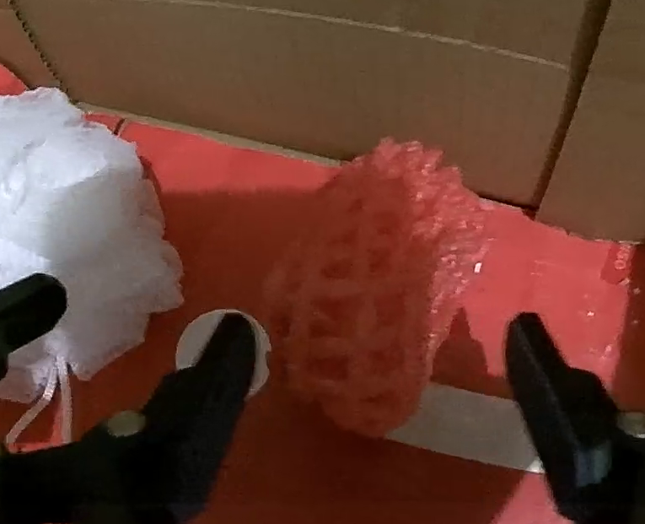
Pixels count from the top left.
how much further is the spot at pixel column 228, row 115 than the spot at pixel column 435, row 391 from the cam
Roughly is fine. Spell it out.
=> thirty-one millimetres
how much further is the spot at pixel column 11, row 127 than the spot at pixel column 578, row 418 from the cam
Roughly is fine. Spell it out.
=> fifty-one millimetres
how much further is the spot at pixel column 391, row 359 than the spot at pixel column 591, row 468 from the cam
Roughly is fine. Spell it out.
=> thirty-nine millimetres
How far away from the viewer does the spot at pixel column 7, row 103 sit? Roughly is fine. Spell it out.
=> one hundred thirty-nine millimetres
How distant is the spot at pixel column 578, row 418 from the spot at pixel column 435, row 391? Roughly is fine. Spell it out.
=> seventy-two millimetres
